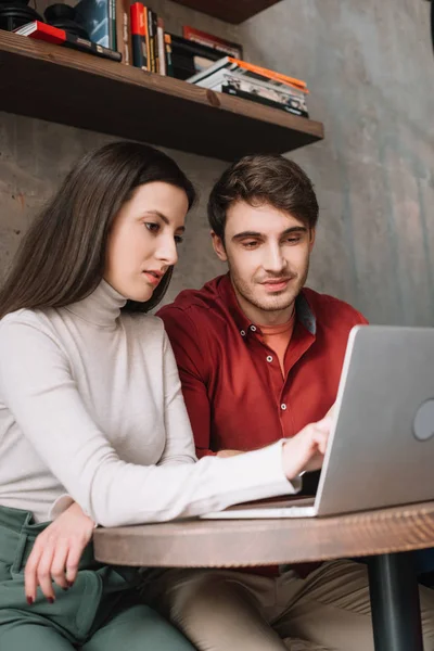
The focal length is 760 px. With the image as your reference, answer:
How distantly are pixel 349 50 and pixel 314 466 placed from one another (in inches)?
109

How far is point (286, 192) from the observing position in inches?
77.1

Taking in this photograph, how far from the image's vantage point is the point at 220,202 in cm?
208

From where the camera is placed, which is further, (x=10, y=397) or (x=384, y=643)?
(x=10, y=397)

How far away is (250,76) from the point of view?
2.37 m

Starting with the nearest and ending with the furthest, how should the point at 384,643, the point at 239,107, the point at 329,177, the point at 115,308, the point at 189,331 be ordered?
the point at 384,643 → the point at 115,308 → the point at 189,331 → the point at 239,107 → the point at 329,177

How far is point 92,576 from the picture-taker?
1208mm

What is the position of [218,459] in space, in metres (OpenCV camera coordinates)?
(0.00, 0.19, 1.06)

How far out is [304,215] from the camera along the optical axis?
78.2 inches

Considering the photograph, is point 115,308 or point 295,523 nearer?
point 295,523

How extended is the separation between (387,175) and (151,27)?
164 centimetres

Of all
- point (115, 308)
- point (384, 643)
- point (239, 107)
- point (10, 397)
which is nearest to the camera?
point (384, 643)

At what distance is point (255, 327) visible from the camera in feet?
6.39

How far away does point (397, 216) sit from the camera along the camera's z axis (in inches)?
138

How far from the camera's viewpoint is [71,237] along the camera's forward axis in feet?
4.73

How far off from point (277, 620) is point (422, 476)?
0.70 m

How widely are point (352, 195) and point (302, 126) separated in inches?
33.6

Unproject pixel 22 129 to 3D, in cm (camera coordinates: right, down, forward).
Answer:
(-57, -57, 220)

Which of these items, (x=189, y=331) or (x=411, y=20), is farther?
(x=411, y=20)

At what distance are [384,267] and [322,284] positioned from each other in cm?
48

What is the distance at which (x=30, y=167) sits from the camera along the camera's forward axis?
2.22 metres

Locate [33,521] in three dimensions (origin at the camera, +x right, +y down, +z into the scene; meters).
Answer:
(-0.31, 0.33, 1.28)

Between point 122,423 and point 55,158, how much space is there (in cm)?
115
